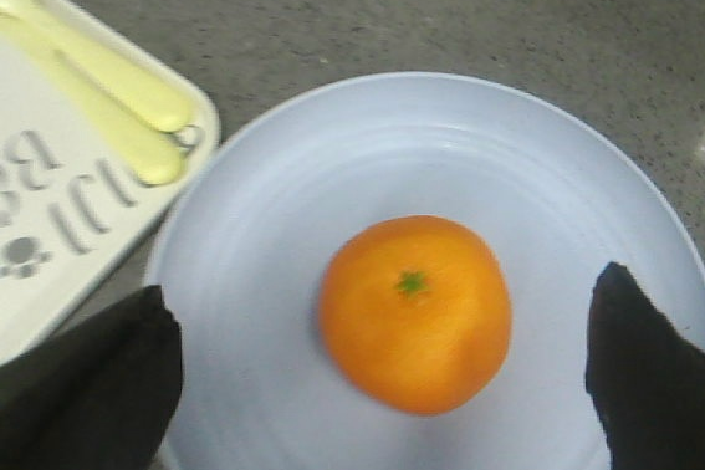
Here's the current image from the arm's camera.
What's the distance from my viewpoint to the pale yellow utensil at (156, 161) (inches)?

10.8 inches.

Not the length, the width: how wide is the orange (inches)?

2.6 inches.

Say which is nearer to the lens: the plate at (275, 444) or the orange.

The orange.

